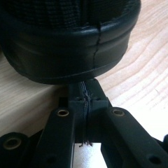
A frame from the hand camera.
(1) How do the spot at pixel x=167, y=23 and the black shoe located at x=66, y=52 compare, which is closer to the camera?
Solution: The black shoe located at x=66, y=52 is closest.
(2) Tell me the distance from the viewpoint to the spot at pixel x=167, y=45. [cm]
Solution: Roughly 15.0 centimetres.
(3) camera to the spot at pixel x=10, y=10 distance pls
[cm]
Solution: Roughly 5.3 centimetres.
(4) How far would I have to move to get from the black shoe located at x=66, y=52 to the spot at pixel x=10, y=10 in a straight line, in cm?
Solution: Best guess: 2.6 centimetres.
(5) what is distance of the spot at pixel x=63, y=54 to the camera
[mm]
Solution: 60 millimetres or so.
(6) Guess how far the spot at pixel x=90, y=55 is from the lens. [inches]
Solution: Roughly 2.5 inches.
